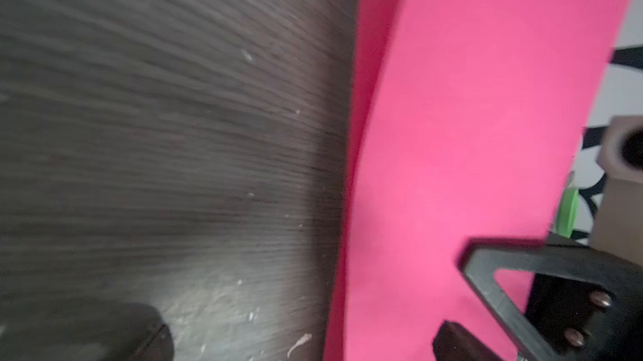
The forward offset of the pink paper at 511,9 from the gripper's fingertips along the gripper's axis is 60 mm.
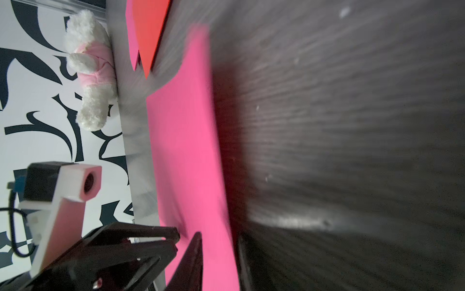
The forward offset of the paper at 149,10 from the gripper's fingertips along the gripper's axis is 142 mm.
